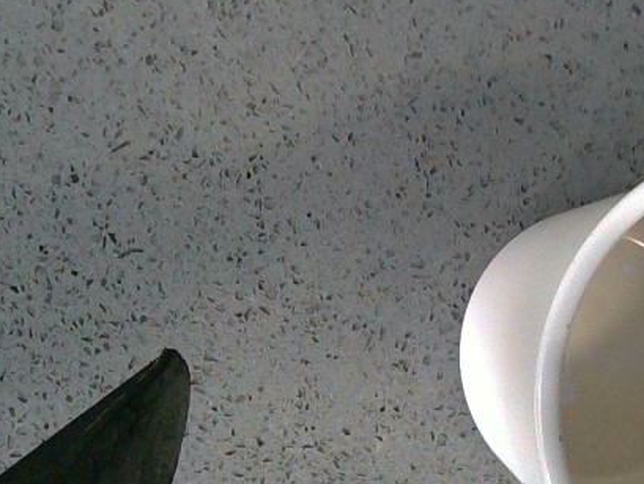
(1) Say the depth of pixel <59, 150>.
Solution: Pixel <59, 150> appears at a camera distance of 19.1 centimeters.
(2) What is the depth value of pixel <7, 67>?
Solution: Looking through the camera, pixel <7, 67> is about 19.3 centimeters away.
(3) In this picture, how far from the camera is pixel <358, 202>?
Solution: The distance from the camera to pixel <358, 202> is 18.9 centimeters.
